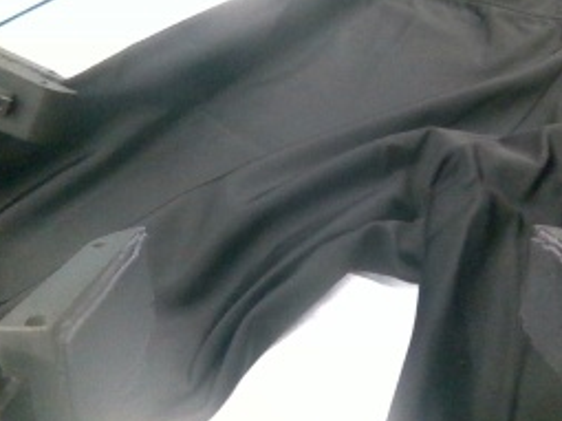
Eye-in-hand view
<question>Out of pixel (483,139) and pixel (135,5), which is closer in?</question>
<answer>Pixel (483,139)</answer>
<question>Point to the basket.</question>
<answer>Not visible</answer>
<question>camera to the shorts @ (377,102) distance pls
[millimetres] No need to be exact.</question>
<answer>218 mm</answer>
